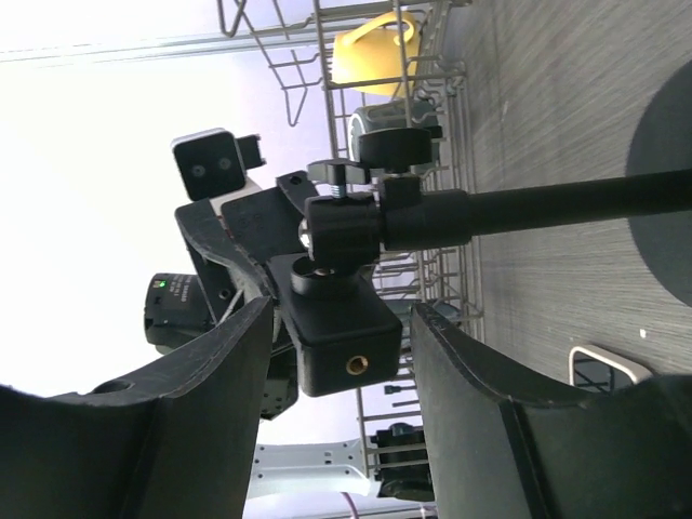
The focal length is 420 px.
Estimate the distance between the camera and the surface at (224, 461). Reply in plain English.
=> Close to 0.089 m.
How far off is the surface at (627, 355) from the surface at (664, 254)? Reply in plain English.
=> That's roughly 0.084 m.
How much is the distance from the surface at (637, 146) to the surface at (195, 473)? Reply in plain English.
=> That's roughly 0.235 m.
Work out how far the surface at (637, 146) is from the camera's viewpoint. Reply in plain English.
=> Maybe 0.207 m.
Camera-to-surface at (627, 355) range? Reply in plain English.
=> Close to 0.252 m.
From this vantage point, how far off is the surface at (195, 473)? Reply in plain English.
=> 0.073 m or so.
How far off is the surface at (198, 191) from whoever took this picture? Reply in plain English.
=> Close to 0.280 m.
